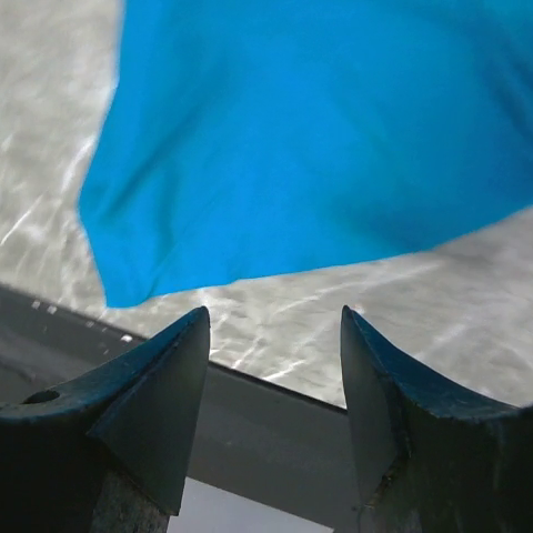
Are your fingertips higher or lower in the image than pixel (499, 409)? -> higher
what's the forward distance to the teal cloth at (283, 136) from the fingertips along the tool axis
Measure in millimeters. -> about 91 mm
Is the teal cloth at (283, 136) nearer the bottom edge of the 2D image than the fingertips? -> no
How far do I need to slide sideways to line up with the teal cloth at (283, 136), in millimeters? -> 2 mm right
